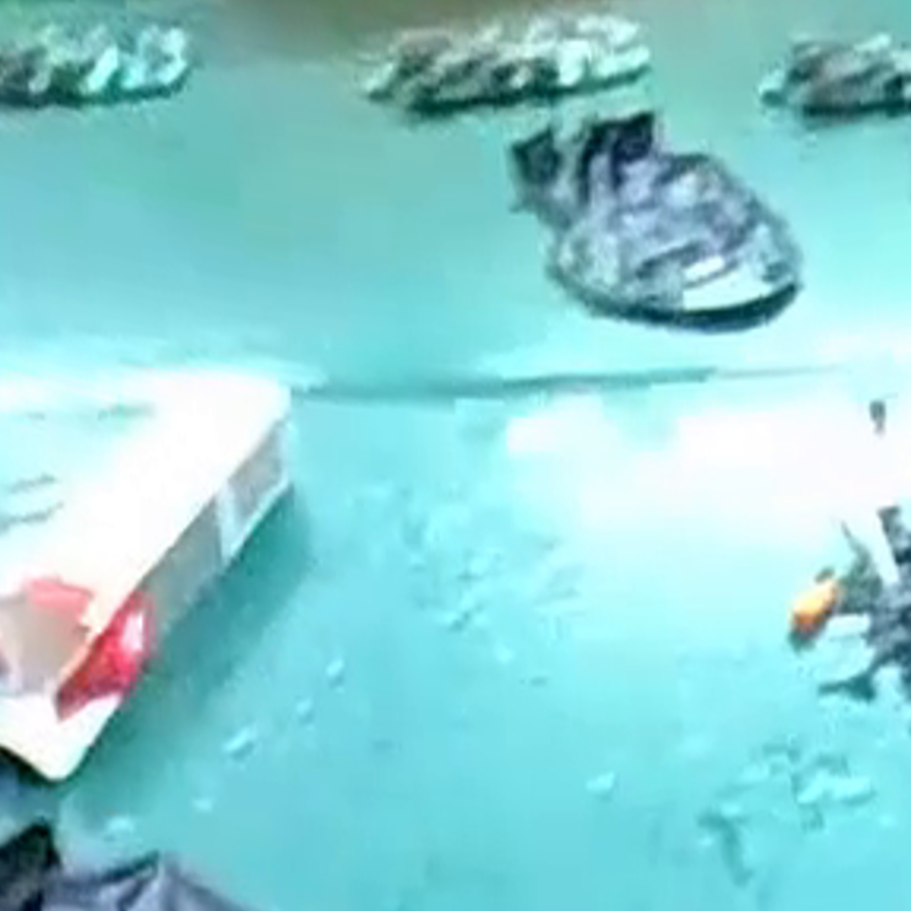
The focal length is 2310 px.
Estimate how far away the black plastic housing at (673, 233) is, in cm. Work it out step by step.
Endpoints: (523, 136), (766, 320)
Actual size ≈ 9.6 cm
Size in pixels = √((766 - 523)² + (320 - 136)²) = 305 px
Depth = focal length · actual size / size in pixels = 2310 · 9.6 / 305 = 72.7 cm
